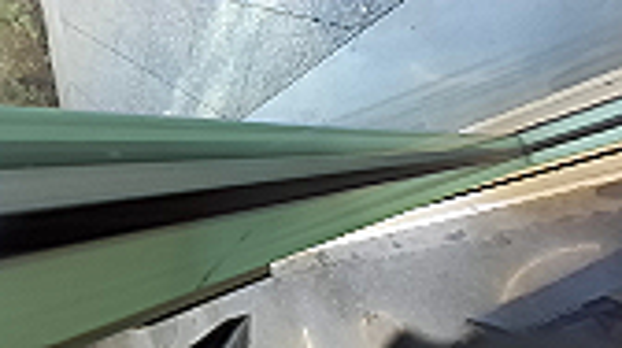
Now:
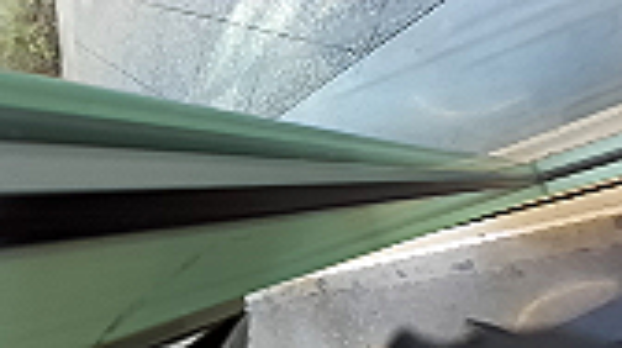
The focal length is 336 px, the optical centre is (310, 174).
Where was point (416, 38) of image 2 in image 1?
[411, 15]
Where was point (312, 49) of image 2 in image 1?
[308, 27]
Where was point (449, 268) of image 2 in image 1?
[442, 238]
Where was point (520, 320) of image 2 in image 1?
[508, 285]
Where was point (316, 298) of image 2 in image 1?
[317, 269]
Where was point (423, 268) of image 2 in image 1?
[418, 239]
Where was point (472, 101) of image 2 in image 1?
[465, 78]
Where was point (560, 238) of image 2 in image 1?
[546, 208]
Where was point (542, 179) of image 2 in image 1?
[529, 150]
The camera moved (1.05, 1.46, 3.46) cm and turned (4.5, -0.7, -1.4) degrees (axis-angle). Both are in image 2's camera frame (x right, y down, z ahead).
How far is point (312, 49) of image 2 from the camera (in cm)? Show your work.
Match in image 1: (308, 27)
Lens distortion: small
Without the rotation = (308, 27) rotated by (-4.5, 0.7, 1.4) degrees = (315, 57)
Disparity in y = 57 - 49 = 8 px, too small to triangulate
Depth by eye ≈ 112.4 cm
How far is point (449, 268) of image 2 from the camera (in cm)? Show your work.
Match in image 1: (442, 238)
Lens distortion: small
Without the rotation = (442, 238) rotated by (-4.5, 0.7, 1.4) degrees = (447, 270)
Disparity in x = 447 - 449 = -2 px, too small to triangulate
Depth by eye ≈ 95.1 cm
